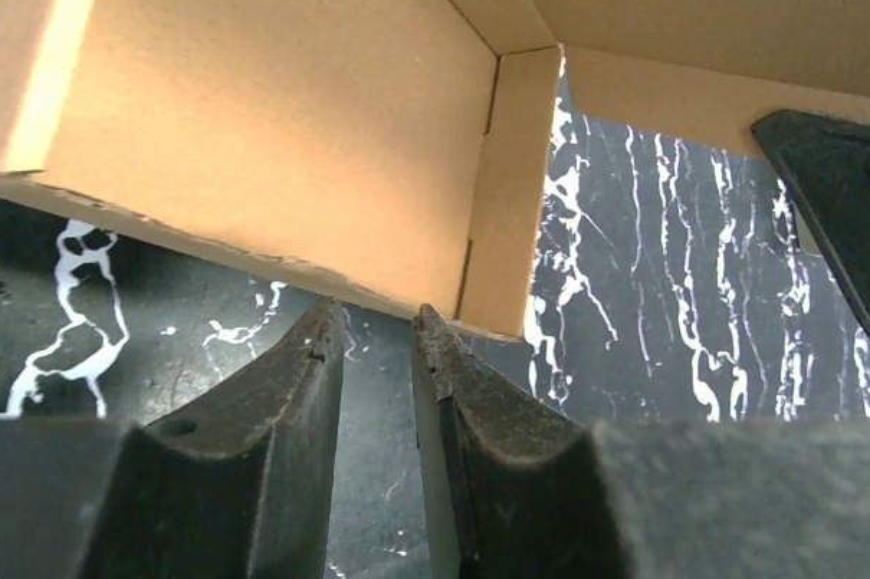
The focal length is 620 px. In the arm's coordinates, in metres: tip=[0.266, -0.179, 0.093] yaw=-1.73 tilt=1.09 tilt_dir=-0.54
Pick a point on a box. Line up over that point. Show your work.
Box: pixel (258, 91)
Spot straight below the gripper: (241, 307)
Offset right in the picture: about -0.012 m (measured in the arm's xy plane; from this camera angle, the point appears right of the landing spot)
Offset up in the picture: about 0.064 m
Picture right, in the arm's axes = (cos(yaw), sin(yaw)) = (cos(-1.73), sin(-1.73)) = (-0.159, -0.987)
Picture up, in the arm's axes = (-sin(yaw), cos(yaw)) = (0.987, -0.159)
Move = offset right * picture right + offset up * picture up = -0.012 * (-0.159, -0.987) + 0.064 * (0.987, -0.159) = (0.065, 0.002) m
Goal = tip + move = (0.266, -0.179) + (0.065, 0.002) = (0.331, -0.177) m
Distance to move = sqrt(0.065^2 + 0.002^2) = 0.065 m
Already lined up (within 0.02 m)? 0.065 >= 0.02, so no
